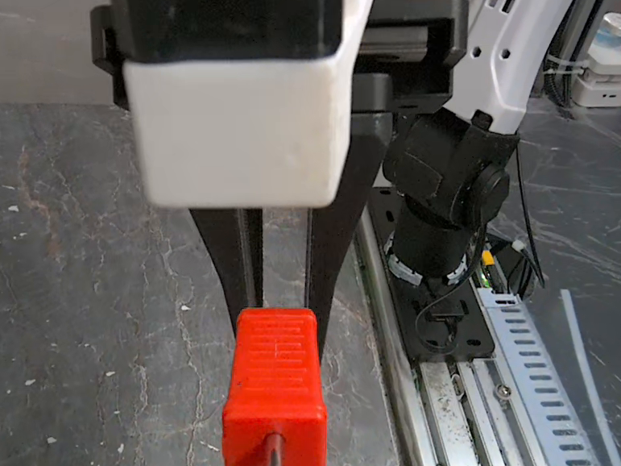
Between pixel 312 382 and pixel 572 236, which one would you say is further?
pixel 572 236

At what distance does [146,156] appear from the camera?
0.089 m

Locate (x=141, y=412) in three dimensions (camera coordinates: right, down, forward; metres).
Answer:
(-0.120, 0.118, 0.364)

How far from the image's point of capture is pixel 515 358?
1.420 feet

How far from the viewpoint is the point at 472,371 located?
421 mm

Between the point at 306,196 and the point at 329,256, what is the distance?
71 millimetres

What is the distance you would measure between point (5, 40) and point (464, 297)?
0.600 metres

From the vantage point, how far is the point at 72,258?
466 millimetres

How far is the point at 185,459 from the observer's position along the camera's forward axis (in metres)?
0.343

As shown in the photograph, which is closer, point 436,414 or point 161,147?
point 161,147

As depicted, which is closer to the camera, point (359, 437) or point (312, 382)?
point (312, 382)

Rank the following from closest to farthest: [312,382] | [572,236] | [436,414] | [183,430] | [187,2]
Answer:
[187,2], [312,382], [183,430], [436,414], [572,236]

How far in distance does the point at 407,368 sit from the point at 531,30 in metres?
0.230

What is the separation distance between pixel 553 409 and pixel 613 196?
11.41 inches

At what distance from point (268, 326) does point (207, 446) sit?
25.7 centimetres

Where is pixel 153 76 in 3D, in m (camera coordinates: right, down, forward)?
(-0.023, -0.021, 0.079)

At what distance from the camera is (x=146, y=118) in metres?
0.084

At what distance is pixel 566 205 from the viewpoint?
1.915ft

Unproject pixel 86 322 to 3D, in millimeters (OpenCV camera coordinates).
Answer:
(-179, 67, 417)

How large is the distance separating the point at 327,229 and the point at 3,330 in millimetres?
352

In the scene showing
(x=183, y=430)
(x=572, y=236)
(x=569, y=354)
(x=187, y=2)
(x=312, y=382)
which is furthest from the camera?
(x=572, y=236)

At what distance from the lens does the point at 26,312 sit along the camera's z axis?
41.8 centimetres

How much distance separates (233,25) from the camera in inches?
2.95
